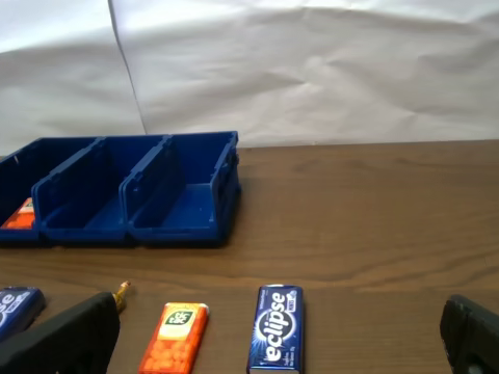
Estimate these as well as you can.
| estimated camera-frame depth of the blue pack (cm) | 26 |
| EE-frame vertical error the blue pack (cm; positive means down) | +14 |
